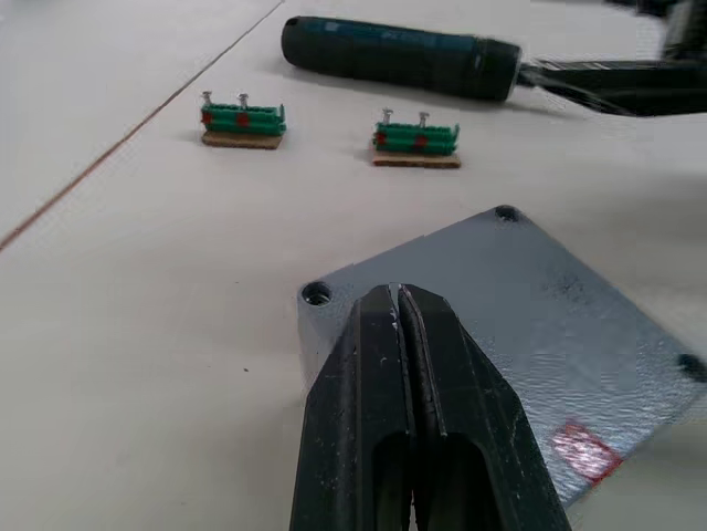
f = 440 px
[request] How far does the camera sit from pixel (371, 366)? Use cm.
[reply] Approximately 6.9 centimetres.
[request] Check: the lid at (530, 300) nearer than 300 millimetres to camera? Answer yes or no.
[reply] Yes.
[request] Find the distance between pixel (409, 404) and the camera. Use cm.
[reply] Approximately 6.4 centimetres.
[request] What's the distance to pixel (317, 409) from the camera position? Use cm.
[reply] Approximately 6.6 centimetres.
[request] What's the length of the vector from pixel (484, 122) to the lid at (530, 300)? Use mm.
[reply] Approximately 200 millimetres.
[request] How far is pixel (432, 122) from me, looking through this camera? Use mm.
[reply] Approximately 285 millimetres.
